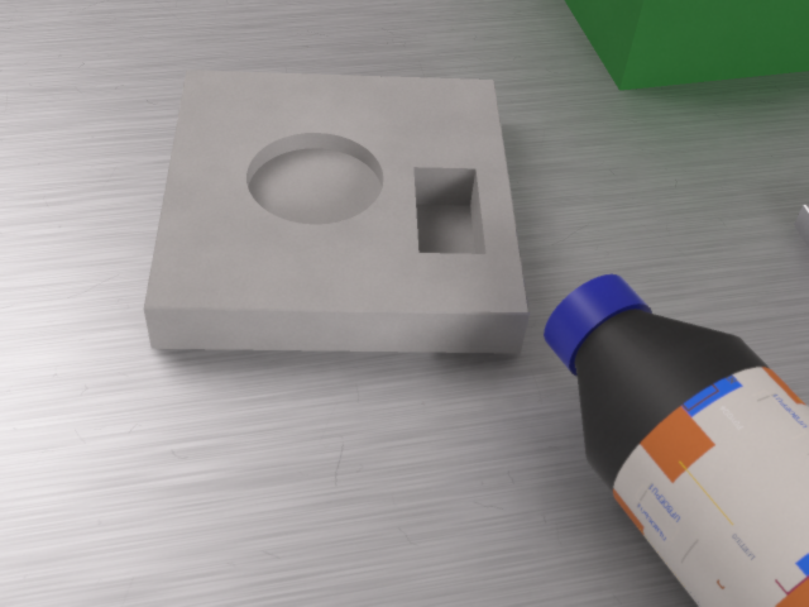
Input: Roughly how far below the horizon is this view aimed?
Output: 48°
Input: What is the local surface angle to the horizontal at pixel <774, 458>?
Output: 11°
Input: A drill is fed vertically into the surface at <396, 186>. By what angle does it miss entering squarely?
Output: 0°
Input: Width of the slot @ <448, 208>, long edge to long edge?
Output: 22 mm
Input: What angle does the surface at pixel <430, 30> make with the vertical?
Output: 90°
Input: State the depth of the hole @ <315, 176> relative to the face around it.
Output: 7 mm
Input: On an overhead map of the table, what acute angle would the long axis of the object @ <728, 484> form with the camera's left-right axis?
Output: 60°
